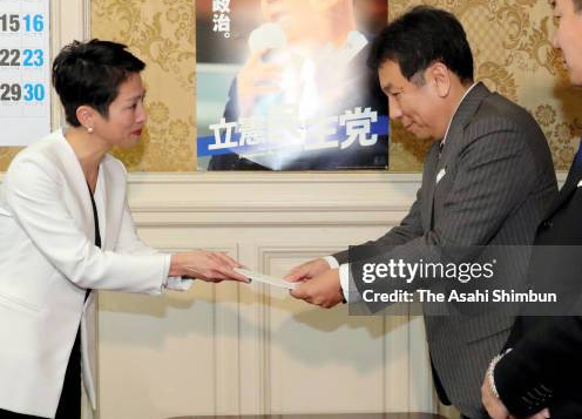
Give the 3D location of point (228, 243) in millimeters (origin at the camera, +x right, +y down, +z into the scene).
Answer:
(-243, 131, 3307)

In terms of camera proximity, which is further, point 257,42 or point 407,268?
point 257,42

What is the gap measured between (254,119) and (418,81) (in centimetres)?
103

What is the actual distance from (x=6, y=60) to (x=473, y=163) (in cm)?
195

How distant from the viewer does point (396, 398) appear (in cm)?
343

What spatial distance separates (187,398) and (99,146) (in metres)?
1.23

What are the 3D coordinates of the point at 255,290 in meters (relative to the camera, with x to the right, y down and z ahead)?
(-0.14, 0.32, 3.37)

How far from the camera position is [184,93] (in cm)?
327

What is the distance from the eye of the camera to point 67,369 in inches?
103

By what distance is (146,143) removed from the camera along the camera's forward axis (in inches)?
129

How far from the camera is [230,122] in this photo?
3.28 m

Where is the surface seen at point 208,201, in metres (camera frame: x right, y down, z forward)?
(-0.32, -0.03, 3.28)

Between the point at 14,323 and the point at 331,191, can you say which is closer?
the point at 14,323

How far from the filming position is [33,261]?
245cm

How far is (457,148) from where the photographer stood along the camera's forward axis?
219cm

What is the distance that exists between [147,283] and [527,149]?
1174 mm

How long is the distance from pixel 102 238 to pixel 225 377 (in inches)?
39.0

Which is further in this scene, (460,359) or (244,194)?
(244,194)

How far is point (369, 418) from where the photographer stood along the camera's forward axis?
2.76 meters

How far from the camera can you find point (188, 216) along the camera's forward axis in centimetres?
328

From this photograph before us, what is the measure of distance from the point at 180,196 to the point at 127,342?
62cm
